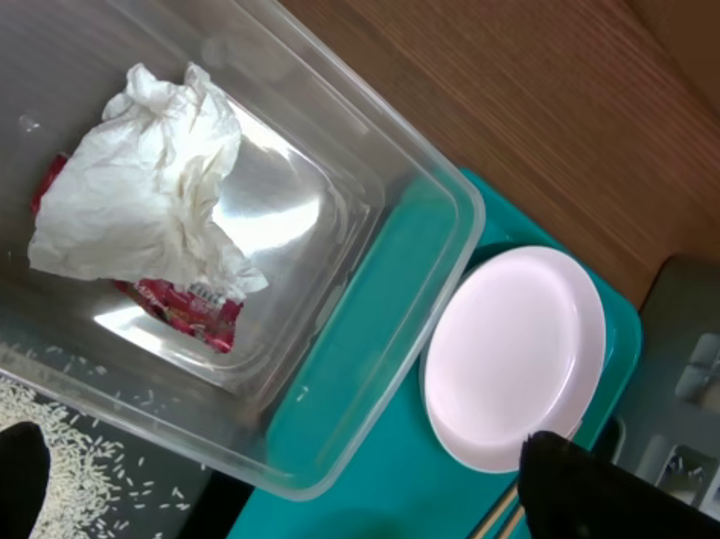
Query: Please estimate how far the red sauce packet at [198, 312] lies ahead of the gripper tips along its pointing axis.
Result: 6.6 in.
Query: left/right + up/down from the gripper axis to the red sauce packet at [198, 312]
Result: Left: 2.0 in, down: 2.7 in.
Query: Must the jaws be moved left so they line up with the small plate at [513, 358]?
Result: No.
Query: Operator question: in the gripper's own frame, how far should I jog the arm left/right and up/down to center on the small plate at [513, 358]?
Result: Right: 7.5 in, down: 6.9 in.
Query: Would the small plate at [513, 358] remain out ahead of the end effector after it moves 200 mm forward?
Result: Yes.
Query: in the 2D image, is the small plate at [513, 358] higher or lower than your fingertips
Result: Higher.
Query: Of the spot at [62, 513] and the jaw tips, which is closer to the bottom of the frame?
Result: The spot at [62, 513].
